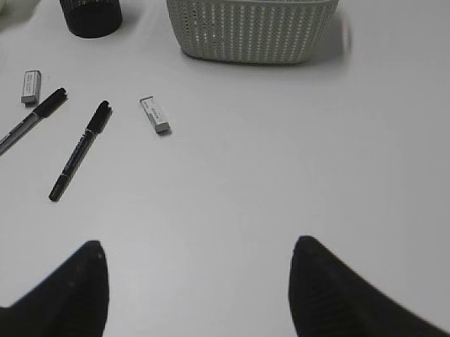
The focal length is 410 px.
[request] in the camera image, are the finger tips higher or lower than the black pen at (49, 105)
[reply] Lower.
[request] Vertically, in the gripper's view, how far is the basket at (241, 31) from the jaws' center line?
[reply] Up 3.8 centimetres.
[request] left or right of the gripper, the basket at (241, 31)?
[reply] Right.
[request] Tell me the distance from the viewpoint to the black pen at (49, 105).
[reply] ~47.4 centimetres.
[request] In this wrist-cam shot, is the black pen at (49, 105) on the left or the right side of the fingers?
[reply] Left.
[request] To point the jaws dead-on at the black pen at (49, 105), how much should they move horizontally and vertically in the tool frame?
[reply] Left 16.7 centimetres and down 3.9 centimetres.
